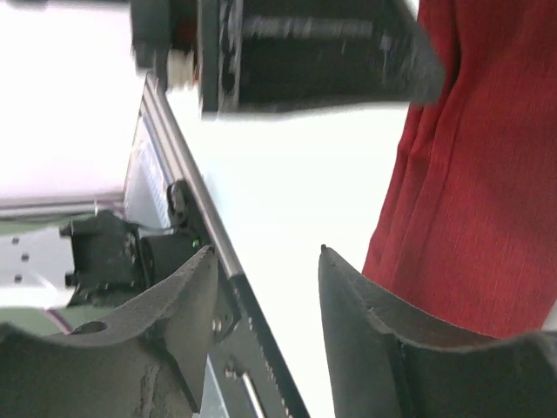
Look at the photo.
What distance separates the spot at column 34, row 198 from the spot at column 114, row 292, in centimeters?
~43.6 centimeters.
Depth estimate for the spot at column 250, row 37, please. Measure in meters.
~0.103 meters.
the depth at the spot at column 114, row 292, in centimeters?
~35.5 centimeters.
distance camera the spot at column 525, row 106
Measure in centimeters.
~15.3 centimeters.
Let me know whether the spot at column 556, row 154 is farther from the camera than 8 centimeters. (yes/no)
Yes.
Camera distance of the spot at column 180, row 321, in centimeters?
~8.6 centimeters.
